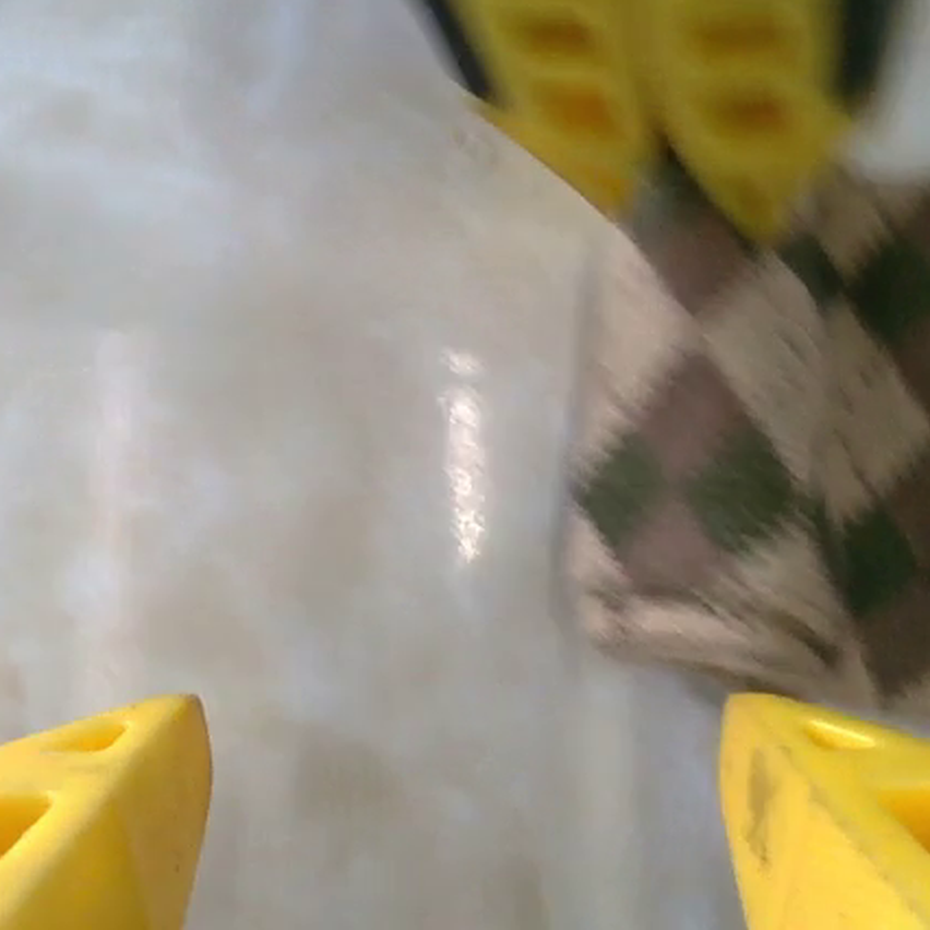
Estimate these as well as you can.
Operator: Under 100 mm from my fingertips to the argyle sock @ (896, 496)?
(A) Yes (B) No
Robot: A
